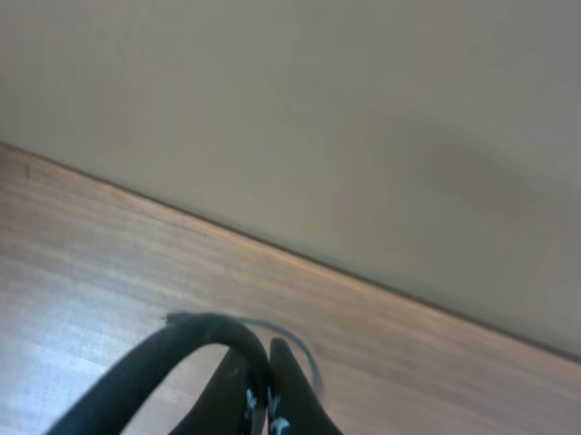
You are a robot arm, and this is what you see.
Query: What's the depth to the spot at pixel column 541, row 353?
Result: 46.7 centimetres
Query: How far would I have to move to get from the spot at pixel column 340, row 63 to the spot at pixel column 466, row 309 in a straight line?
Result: 34.5 centimetres
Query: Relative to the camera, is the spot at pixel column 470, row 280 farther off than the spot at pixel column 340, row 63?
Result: yes
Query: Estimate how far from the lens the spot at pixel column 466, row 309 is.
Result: 47.4 centimetres
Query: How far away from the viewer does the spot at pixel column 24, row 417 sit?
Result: 34.0 centimetres
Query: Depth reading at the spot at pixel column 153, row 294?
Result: 41.9 centimetres
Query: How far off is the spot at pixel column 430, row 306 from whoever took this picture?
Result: 47.3 centimetres
